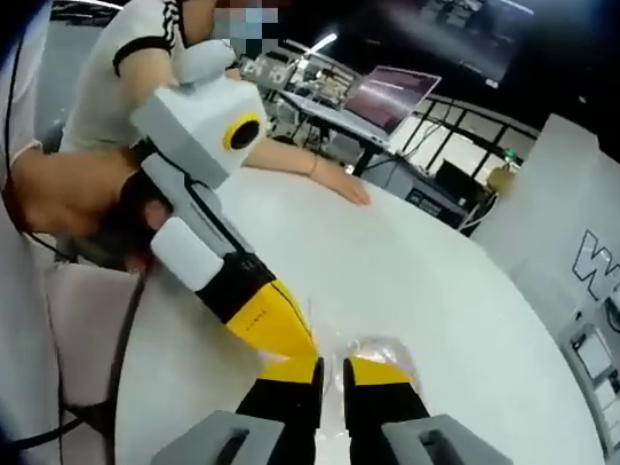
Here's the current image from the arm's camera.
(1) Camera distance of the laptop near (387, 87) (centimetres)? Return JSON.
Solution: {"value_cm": 62.7}
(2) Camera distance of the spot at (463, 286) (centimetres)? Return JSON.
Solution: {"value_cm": 41.0}
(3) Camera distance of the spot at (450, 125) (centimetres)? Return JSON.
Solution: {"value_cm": 370.2}
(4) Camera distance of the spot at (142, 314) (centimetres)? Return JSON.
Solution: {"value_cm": 12.0}
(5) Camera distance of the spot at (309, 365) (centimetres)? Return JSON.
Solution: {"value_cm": 9.1}
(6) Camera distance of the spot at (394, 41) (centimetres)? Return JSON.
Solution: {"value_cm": 53.6}
